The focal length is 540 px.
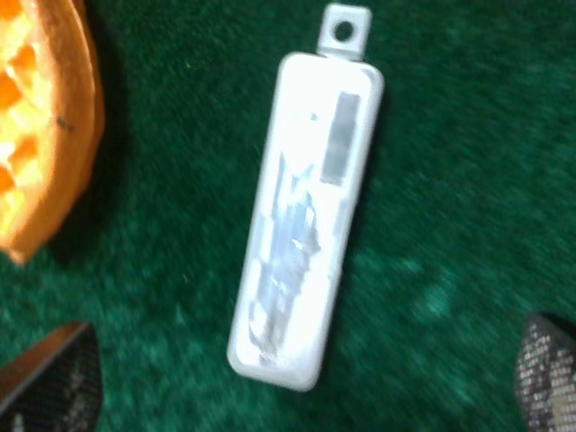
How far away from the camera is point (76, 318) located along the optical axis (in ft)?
0.790

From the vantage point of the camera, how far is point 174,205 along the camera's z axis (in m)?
0.223

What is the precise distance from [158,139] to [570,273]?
0.537 feet

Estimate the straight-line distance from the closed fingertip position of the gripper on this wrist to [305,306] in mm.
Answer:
88

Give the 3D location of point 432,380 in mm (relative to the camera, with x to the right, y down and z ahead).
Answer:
(57, 63, 213)

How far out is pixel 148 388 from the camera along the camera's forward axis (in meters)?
0.240

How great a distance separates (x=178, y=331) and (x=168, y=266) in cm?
2.8

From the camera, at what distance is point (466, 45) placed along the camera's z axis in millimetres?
191

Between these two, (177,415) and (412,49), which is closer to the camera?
(412,49)

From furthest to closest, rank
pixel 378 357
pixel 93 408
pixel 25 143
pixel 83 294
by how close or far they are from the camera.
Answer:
pixel 83 294
pixel 378 357
pixel 25 143
pixel 93 408

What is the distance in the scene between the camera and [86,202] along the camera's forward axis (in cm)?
23.1

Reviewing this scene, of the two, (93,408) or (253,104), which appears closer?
(93,408)

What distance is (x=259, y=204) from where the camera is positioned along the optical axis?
0.673 ft

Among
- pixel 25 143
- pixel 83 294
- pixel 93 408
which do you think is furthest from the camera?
pixel 83 294

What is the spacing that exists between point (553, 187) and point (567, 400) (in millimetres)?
112

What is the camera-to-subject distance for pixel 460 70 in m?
0.192

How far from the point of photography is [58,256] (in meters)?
0.237

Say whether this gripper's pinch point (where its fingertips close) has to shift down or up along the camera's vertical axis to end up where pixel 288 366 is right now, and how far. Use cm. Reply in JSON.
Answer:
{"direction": "down", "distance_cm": 2.7}

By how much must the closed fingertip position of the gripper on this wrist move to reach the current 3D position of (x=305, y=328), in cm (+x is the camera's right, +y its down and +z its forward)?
(0.3, 1.1, 9.0)

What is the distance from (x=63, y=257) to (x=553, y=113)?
0.661 feet

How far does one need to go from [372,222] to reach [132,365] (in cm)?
12.3

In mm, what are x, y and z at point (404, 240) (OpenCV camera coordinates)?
(45, 8, 206)

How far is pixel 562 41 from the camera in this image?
18.4 centimetres

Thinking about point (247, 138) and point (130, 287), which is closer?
point (247, 138)

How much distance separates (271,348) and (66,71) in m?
0.126

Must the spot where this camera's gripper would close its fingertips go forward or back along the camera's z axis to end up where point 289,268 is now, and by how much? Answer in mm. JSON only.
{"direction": "forward", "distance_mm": 87}

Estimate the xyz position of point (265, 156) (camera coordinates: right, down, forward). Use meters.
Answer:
(-0.008, -0.024, 0.202)
